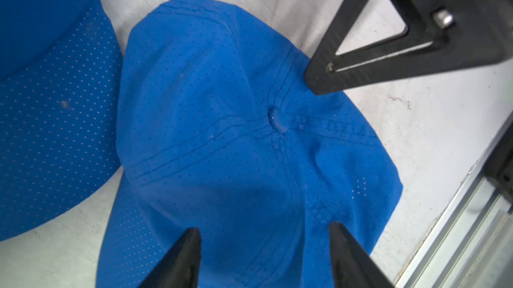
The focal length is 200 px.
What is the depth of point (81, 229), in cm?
15.2
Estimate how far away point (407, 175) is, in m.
0.198
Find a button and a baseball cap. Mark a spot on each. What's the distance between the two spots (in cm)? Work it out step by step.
Button: pixel (278, 120), depth ≈ 13.8 cm
Baseball cap: pixel (294, 161), depth ≈ 14.0 cm
Gap in the image plane ≈ 2.8 cm
Depth gap = 14.0 - 13.8 = 0.2 cm
Straight-line distance = √(gap in the image plane² + depth gap²) = √(2.8² + 0.2²) = 2.8 cm
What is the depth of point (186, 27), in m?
0.124
